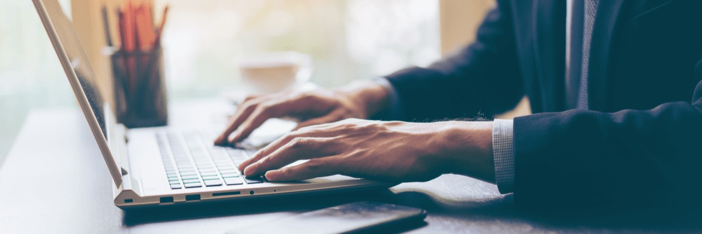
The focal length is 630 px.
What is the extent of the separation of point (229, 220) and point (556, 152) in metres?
0.31

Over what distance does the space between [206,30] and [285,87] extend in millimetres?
1219

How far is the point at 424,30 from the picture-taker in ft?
7.83

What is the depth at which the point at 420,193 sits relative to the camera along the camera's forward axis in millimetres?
661

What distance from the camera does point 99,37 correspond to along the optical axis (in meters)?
1.66

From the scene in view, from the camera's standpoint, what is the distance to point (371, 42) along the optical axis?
8.41 feet

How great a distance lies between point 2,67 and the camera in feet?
5.89

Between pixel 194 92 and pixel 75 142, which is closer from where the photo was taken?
pixel 75 142

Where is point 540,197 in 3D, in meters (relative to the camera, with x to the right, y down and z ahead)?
(0.18, 0.08, 0.60)

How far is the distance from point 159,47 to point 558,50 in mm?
732

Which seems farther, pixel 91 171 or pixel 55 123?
pixel 55 123

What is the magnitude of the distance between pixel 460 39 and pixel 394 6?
1.55 ft

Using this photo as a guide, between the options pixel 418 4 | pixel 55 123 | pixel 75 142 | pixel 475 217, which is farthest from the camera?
pixel 418 4

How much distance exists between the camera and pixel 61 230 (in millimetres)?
579

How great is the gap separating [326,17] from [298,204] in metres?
1.93

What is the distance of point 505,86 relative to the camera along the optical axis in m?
1.25

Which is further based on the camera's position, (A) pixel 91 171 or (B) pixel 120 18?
(B) pixel 120 18

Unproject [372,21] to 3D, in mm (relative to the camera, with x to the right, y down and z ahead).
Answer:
(85, -378, 2512)

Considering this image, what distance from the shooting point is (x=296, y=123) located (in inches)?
43.4

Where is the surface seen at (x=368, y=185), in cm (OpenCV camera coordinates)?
(2, 7, 64)

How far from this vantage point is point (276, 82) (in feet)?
4.26

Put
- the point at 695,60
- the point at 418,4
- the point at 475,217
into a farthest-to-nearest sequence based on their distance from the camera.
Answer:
the point at 418,4
the point at 695,60
the point at 475,217

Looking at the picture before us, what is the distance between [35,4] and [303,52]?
1.98m
